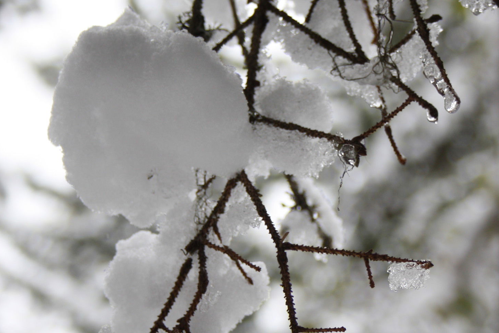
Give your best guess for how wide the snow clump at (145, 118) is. Around 5.2 centimeters, I'd say.
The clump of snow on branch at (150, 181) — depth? Roughly 17.7 centimeters from the viewpoint.
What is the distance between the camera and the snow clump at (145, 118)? The camera is 17.4 centimeters from the snow clump at (145, 118).
